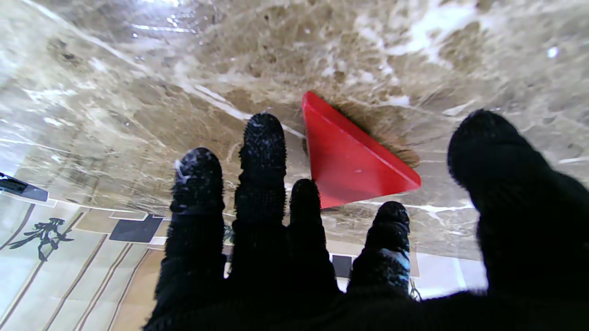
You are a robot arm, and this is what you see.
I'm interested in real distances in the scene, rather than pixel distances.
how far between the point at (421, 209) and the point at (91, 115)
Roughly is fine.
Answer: Close to 263 mm.
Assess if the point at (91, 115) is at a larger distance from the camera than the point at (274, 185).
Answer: Yes
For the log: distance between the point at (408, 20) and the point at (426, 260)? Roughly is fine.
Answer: My estimate is 310 mm.
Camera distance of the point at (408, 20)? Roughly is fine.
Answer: The camera is 83 mm from the point at (408, 20).
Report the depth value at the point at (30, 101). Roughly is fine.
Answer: Maybe 169 mm.
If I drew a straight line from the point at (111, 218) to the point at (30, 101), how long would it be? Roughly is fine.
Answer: ~289 mm
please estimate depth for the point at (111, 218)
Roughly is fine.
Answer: 400 mm from the camera.
